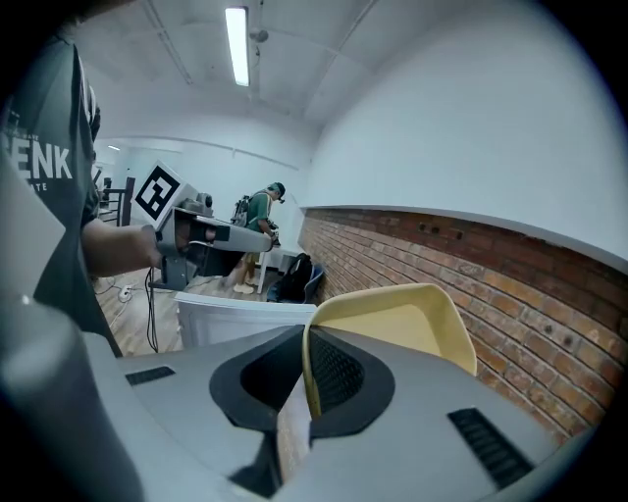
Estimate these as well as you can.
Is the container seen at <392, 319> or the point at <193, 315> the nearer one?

container seen at <392, 319>

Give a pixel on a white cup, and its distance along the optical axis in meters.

no white cup in view

